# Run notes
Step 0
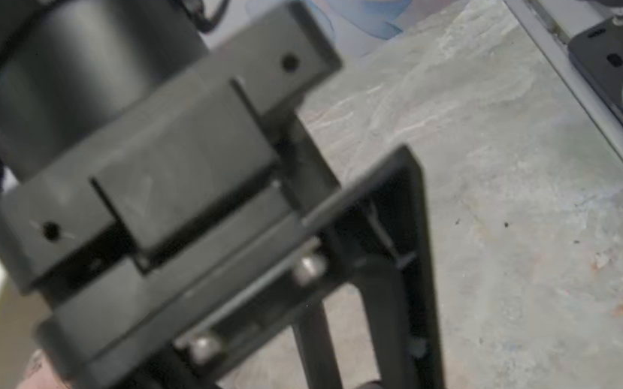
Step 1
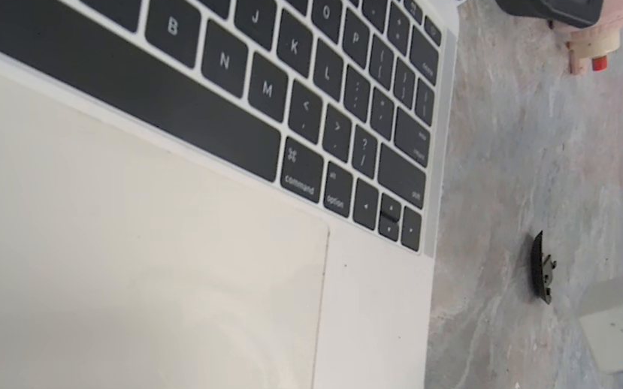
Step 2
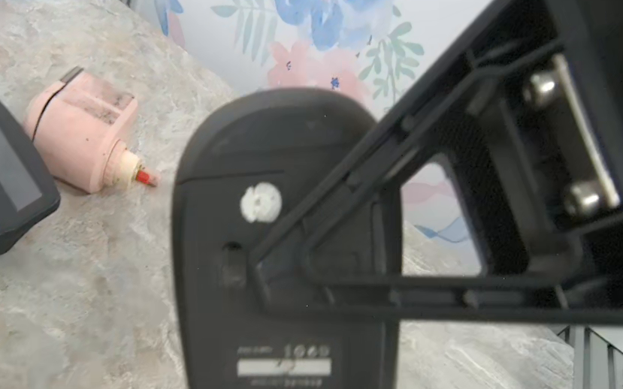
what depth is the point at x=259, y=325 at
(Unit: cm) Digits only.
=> 12.2
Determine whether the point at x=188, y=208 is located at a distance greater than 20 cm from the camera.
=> no
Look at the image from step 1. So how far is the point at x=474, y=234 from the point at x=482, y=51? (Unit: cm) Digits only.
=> 10.2
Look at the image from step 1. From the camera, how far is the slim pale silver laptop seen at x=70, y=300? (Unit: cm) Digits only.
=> 11.1
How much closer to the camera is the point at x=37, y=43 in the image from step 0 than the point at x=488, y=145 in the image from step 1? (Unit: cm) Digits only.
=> 23.6
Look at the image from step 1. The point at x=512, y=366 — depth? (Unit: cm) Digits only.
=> 35.6
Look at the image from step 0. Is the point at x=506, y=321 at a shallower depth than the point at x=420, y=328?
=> no
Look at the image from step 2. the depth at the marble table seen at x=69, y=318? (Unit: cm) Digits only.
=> 29.1
